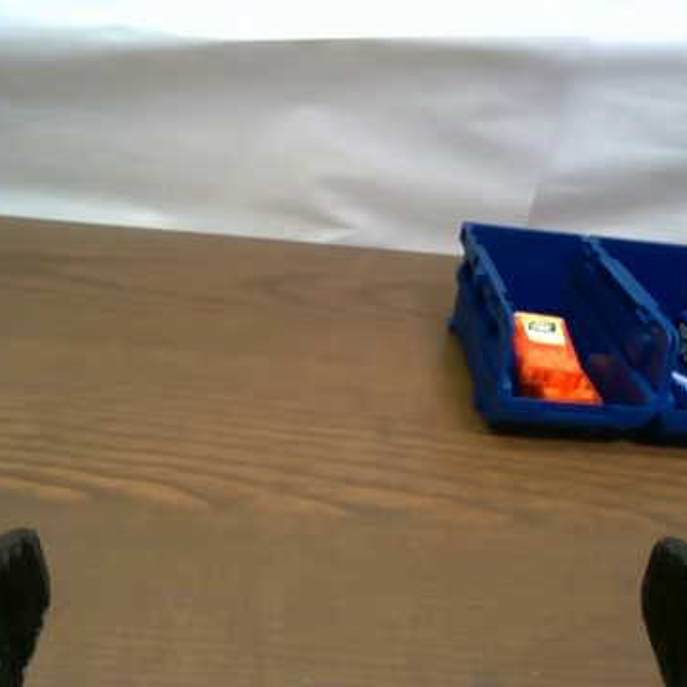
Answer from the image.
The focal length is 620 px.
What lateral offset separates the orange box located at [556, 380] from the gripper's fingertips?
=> right 4.9 inches
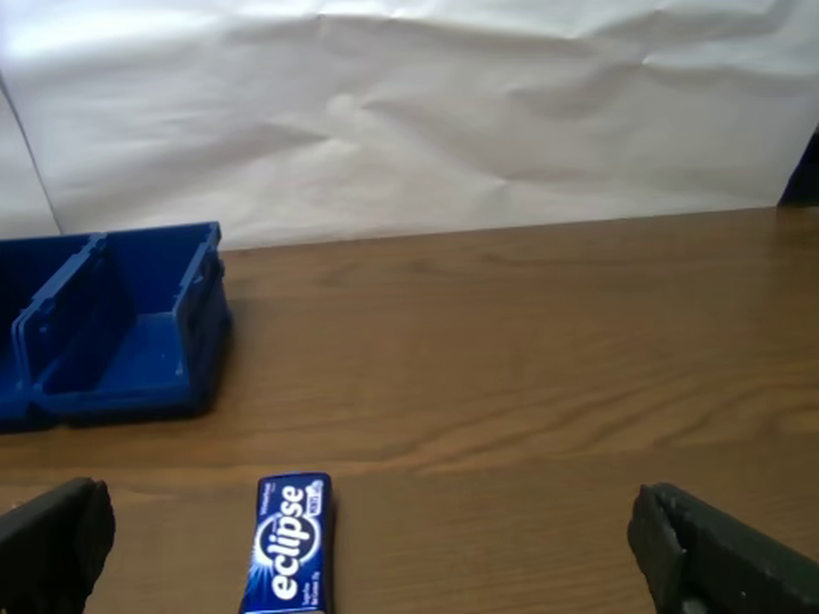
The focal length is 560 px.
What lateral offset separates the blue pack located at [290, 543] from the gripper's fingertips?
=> left 1.6 inches
